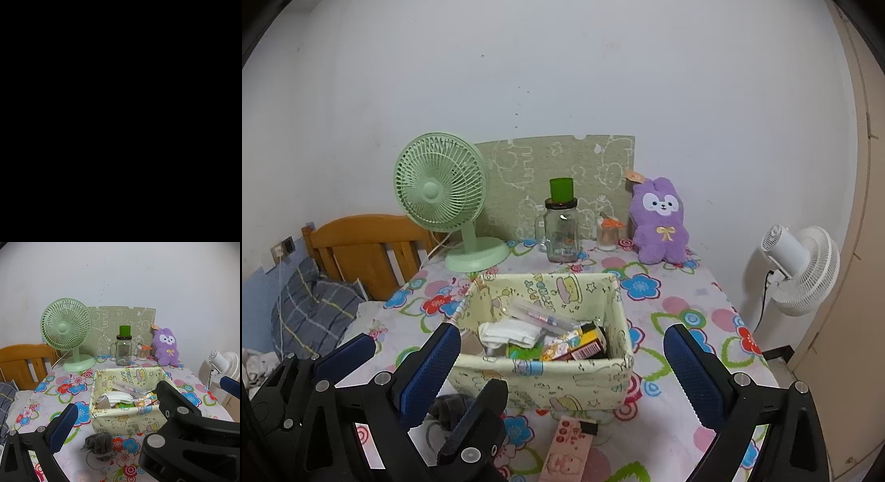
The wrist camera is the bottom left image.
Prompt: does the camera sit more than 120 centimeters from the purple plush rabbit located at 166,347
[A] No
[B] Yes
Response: [A]

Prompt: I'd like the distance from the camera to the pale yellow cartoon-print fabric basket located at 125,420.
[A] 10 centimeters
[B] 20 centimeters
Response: [B]

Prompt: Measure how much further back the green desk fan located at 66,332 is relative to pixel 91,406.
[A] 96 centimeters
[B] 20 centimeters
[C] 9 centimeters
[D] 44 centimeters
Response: [B]

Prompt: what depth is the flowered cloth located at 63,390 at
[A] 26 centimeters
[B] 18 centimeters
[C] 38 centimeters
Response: [C]

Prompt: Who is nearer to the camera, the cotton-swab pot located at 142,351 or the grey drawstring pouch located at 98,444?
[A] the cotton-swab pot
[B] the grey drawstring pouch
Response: [B]

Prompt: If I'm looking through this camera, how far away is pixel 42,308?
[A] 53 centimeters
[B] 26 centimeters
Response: [A]

